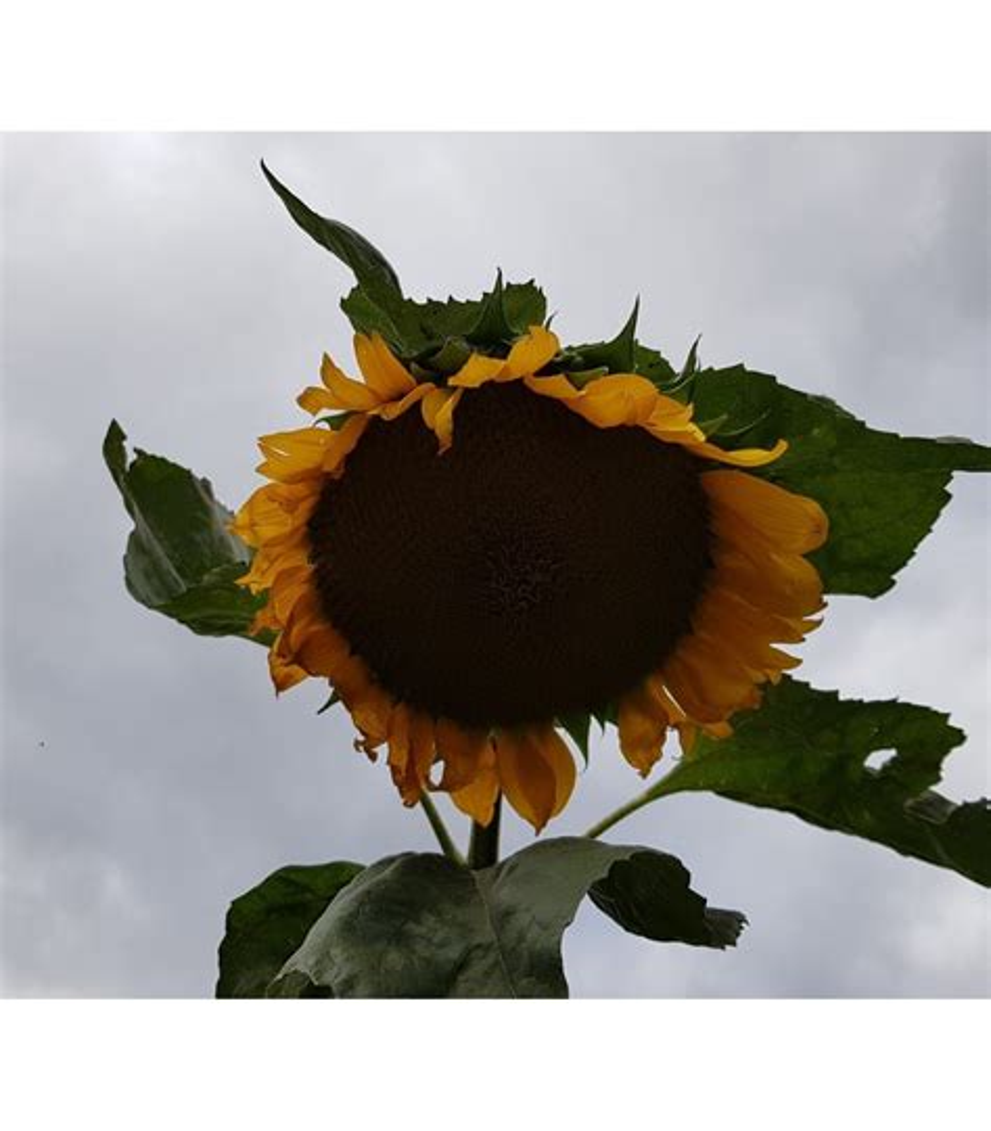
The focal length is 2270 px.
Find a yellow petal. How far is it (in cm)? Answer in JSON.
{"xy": [764, 513], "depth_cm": 103.0}
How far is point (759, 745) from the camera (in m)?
1.134
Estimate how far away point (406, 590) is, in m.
1.015
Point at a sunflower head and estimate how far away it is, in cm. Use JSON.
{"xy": [523, 552], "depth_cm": 99.7}
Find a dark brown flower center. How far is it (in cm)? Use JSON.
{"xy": [511, 559], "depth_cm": 99.7}
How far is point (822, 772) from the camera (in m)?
1.115
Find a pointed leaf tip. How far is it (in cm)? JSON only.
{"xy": [341, 243], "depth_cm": 101.3}
